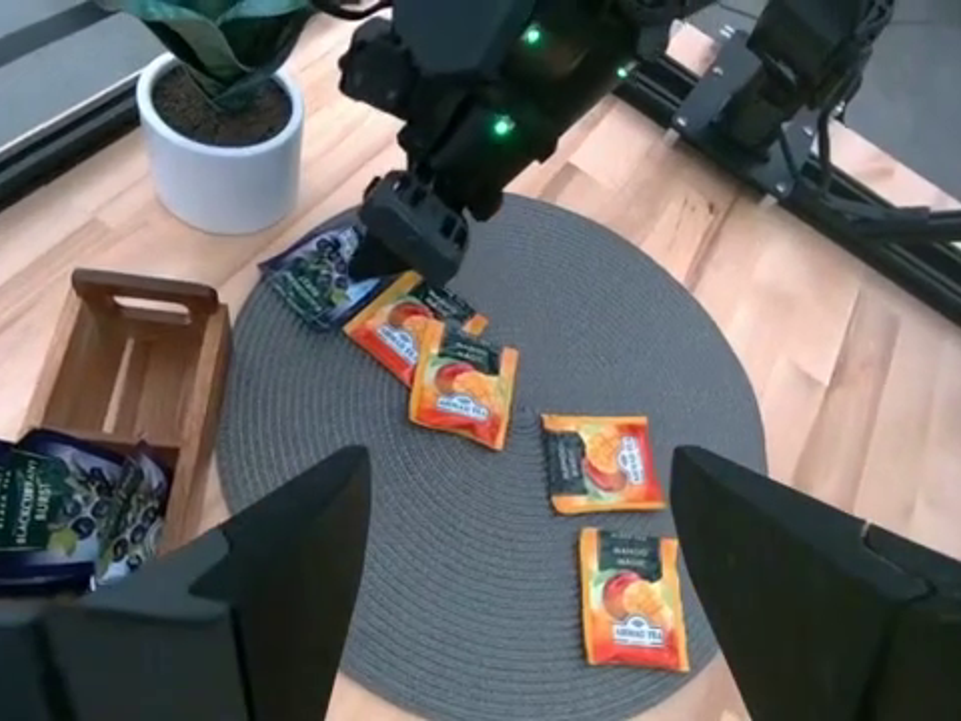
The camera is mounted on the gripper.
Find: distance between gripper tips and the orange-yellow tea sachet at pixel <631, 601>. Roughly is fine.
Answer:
31 cm
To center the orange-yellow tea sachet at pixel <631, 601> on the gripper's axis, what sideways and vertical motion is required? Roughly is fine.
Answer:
9 cm right; 20 cm down
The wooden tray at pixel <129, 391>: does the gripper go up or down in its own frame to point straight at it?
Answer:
down
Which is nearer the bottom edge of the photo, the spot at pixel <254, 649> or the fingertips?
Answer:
the spot at pixel <254, 649>
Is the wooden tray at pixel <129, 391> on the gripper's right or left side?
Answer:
left
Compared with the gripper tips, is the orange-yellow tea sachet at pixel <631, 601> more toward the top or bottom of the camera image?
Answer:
bottom
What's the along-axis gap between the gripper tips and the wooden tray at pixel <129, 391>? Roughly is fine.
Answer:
24 cm
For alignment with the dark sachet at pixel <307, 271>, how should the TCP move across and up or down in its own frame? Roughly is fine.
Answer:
12 cm left; 3 cm down
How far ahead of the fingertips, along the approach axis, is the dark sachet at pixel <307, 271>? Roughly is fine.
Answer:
33 cm
